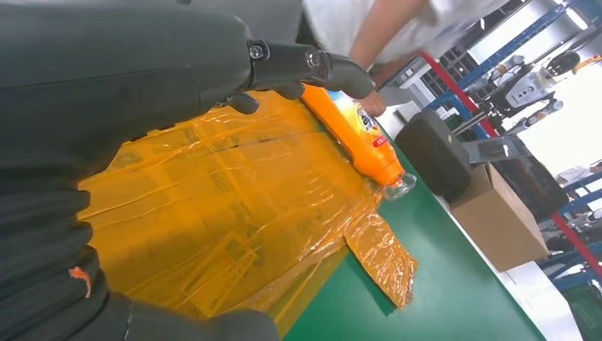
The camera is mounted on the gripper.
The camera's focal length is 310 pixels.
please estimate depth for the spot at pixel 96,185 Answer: 22.9 cm
